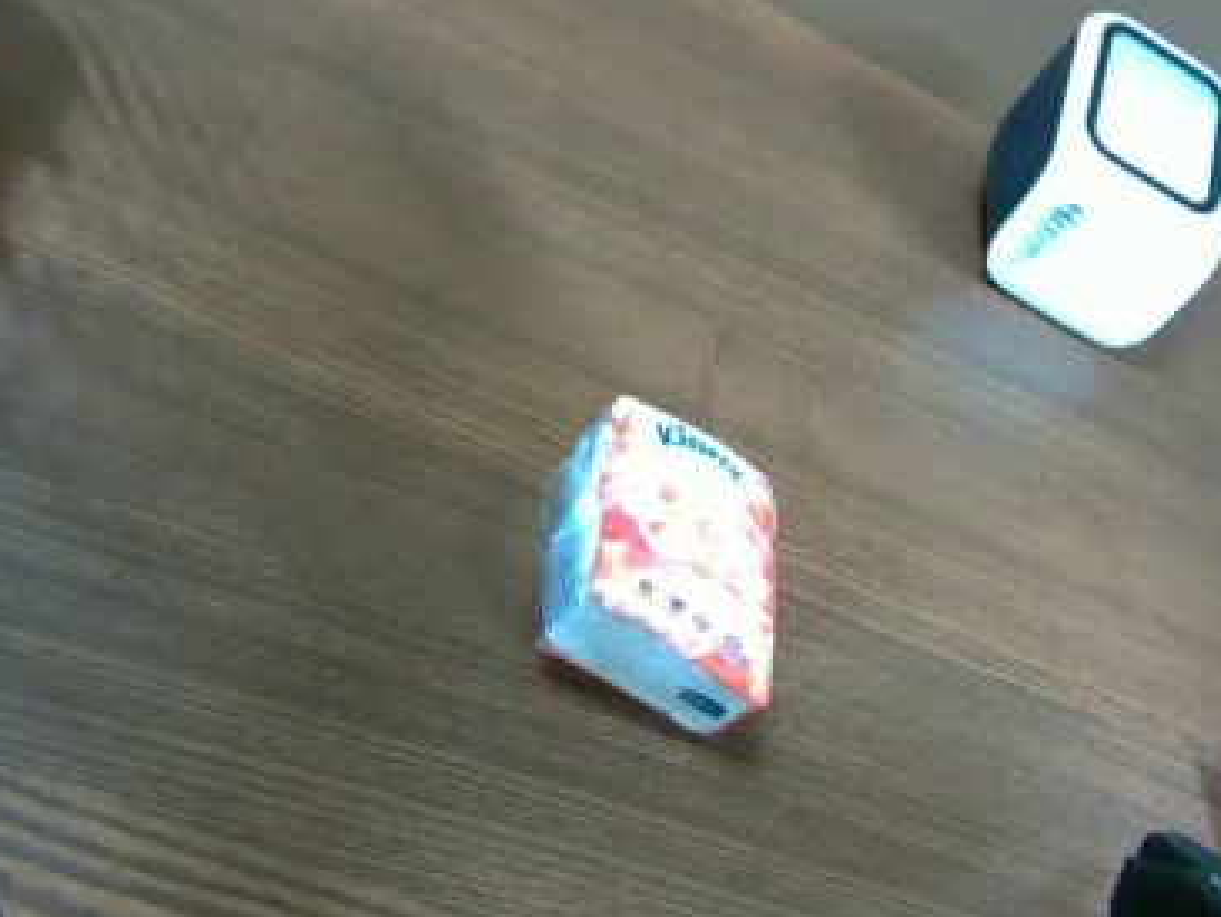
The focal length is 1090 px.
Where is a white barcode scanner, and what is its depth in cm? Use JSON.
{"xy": [1112, 148], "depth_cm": 45.0}
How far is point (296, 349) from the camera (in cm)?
28.8
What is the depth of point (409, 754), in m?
0.236
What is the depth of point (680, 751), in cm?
26.5
